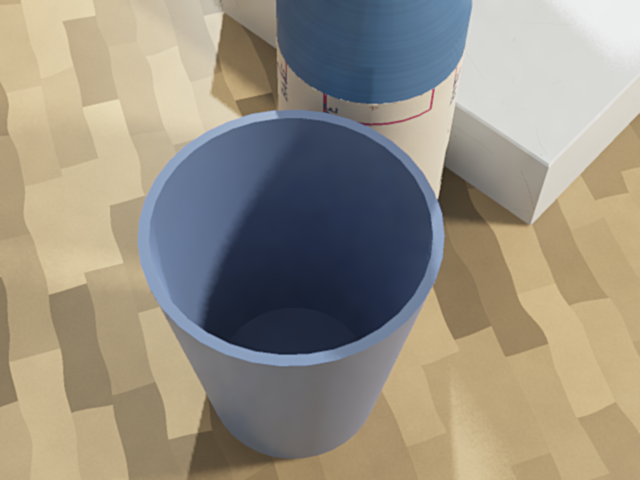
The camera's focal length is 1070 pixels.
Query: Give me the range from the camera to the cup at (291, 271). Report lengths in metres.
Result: 0.362
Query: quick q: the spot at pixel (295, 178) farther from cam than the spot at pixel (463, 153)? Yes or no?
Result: no
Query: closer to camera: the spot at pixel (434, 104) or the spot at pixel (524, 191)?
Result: spot at pixel (434, 104)
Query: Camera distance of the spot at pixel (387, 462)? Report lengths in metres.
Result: 0.351
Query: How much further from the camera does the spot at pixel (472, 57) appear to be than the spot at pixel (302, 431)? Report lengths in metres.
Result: 0.076
